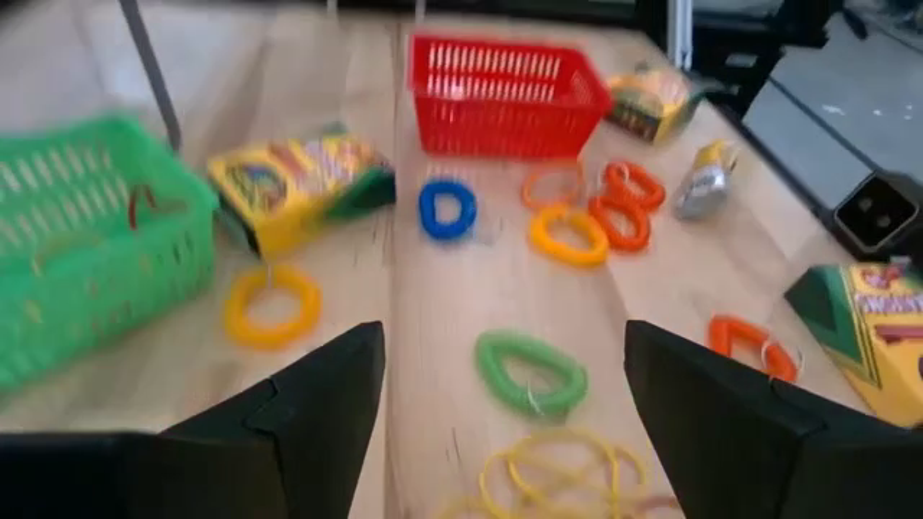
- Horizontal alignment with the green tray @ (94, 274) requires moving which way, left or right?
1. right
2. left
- 2
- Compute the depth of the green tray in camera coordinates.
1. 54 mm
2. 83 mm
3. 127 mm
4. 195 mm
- 4
